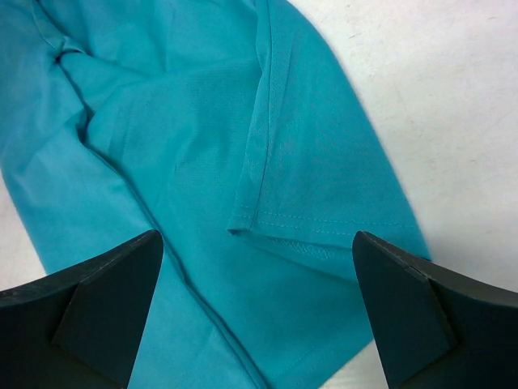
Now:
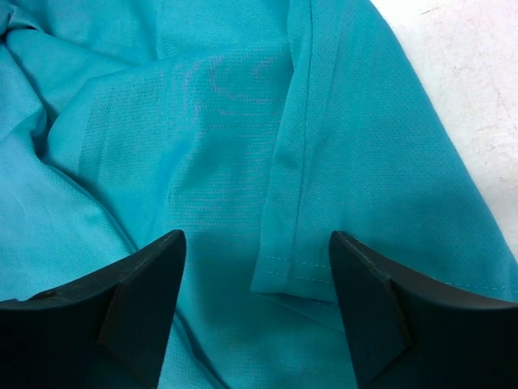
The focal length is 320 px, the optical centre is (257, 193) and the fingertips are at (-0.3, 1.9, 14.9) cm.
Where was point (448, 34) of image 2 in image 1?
[366, 52]
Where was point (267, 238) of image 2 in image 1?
[240, 195]
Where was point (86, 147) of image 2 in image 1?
[114, 135]
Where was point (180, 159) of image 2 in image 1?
[181, 142]
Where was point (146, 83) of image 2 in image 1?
[157, 89]
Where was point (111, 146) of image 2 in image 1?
[132, 134]
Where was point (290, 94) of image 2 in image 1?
[258, 94]
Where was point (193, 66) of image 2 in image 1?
[190, 76]
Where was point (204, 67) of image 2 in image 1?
[197, 77]
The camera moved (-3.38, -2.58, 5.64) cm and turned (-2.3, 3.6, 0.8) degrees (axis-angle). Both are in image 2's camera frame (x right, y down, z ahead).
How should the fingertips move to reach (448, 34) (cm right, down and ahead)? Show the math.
Match in image 1: (366, 52)
Lens distortion: small
Without the rotation = (366, 52) rotated by (2.3, -3.6, -0.8) degrees = (344, 38)
Parallax in x = 344 - 448 = -104 px
Pixels from centre = 344 - 257 = 87 px
Depth = (focal length * move right - pixels from centre * move ahead) / parallax = (320 * (-3.38) - 87 * 5.64) / (-104) = (-1081.6 - 490.68) / (-104) = -1572.28 / (-104) = 15.1 cm
Right of the camera ~ 9.2 cm
Down from the camera ~ -7.6 cm
Offset = (right, down, depth) - fingertips = (9.2, -7.6, 15.1) - (-0.3, 1.9, 14.9) = (9.5, -9.5, 0.2) cm
Would the fingertips close on that exact spot? no
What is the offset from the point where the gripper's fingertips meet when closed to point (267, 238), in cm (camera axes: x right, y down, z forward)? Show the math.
Match in image 1: (240, 195)
Lens distortion: small
Without the rotation = (240, 195) rotated by (2.3, -3.6, -0.8) degrees = (220, 183)
Parallax in y = 183 - 238 = -55 px
Pixels from centre = 183 - 193 = -10 px
Depth = (focal length * move down - pixels from centre * move ahead) / parallax = (320 * (-2.58) - (-10) * 5.64) / (-55) = (-825.6 - (-56.4)) / (-55) = -769.2 / (-55) = 14.0 cm
Right of the camera = (x - centre x) * depth / focal length = (267 - 257) * 14.0 / 320 = 0.4 cm
Down from the camera = (y - centre y) * depth / focal length = (238 - 193) * 14.0 / 320 = 2.0 cm
Offset = (right, down, depth) - fingertips = (0.4, 2.0, 14.0) - (-0.3, 1.9, 14.9) = (0.7, 0.1, -0.9) cm
Would the fingertips close on that exact spot? yes
